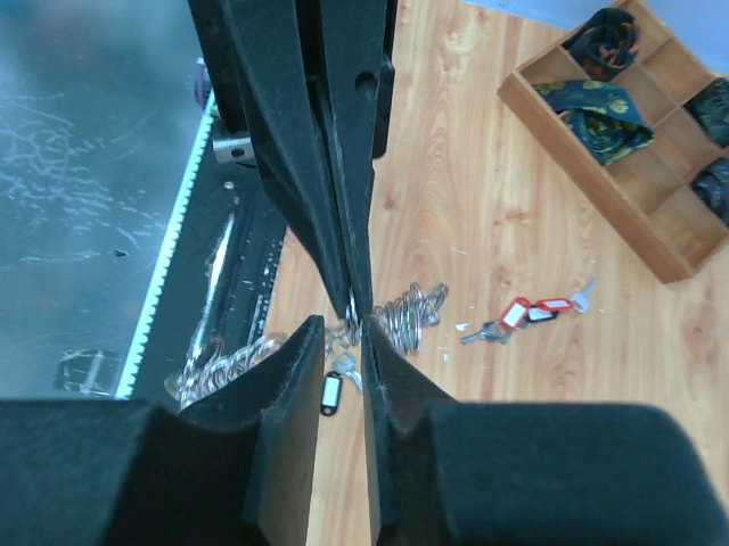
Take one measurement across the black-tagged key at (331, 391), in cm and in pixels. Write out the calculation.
Real size ≈ 4.8 cm
Endpoints: (327, 416), (335, 372)
Size in the image = √((335 - 327)² + (416 - 372)²) = 45 px
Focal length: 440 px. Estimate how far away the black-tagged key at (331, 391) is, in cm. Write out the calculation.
Distance = focal length × real size / size in the image = 440 × 4.8 / 45 = 46.9 cm
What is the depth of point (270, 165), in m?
0.177
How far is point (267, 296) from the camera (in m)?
0.504
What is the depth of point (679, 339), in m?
0.573
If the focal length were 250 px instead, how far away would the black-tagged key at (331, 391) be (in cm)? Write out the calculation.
Distance = focal length × real size / size in the image = 250 × 4.8 / 45 = 26.7 cm
